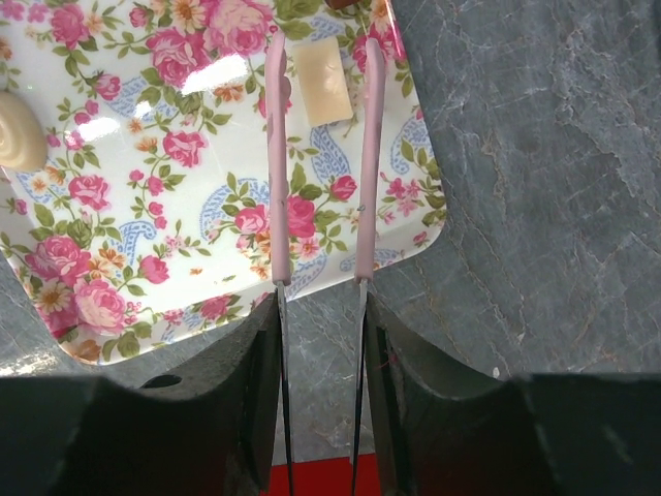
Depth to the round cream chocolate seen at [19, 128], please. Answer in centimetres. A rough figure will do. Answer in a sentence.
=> The estimated depth of the round cream chocolate seen at [19, 128] from the camera is 18 centimetres.
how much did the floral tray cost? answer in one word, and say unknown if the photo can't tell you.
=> unknown
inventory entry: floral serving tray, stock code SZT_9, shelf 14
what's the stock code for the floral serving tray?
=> the stock code is SZT_9.
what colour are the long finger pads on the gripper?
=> the finger pads are pink.
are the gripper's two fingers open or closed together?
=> they're open, with a gap between them.
